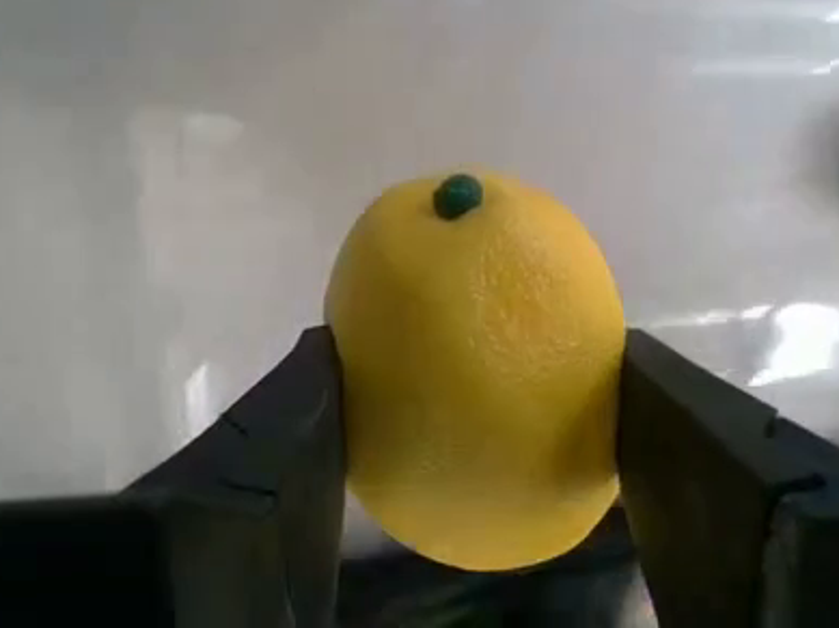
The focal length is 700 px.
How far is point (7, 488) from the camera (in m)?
0.179
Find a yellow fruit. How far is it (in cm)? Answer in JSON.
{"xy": [471, 296], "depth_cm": 8.7}
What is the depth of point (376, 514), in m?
0.094
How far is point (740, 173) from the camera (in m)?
0.200
